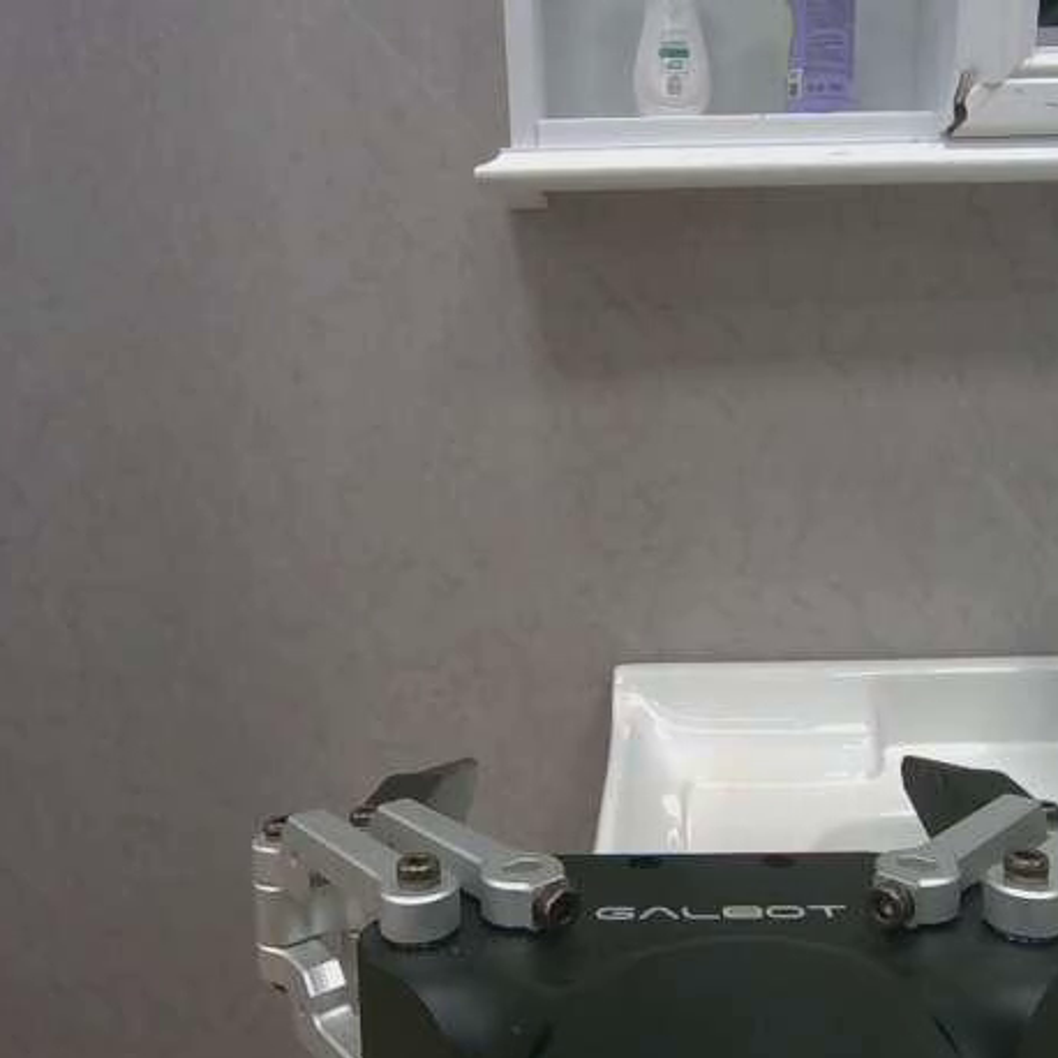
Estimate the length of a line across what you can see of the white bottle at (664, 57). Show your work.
Actual size ≈ 4.4 cm
Edge pixels: (638, 57), (708, 57)
Apparent size = 708 - 638 = 70 px
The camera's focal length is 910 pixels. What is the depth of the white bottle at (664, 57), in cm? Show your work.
Depth = focal length × actual size / apparent size = 910 × 4.4 / 70 = 57.2 cm
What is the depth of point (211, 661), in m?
0.792
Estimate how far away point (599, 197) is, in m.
0.683
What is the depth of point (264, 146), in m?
0.679
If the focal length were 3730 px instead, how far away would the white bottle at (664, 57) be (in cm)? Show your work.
Depth = focal length × actual size / apparent size = 3730 × 4.4 / 70 = 234.5 cm
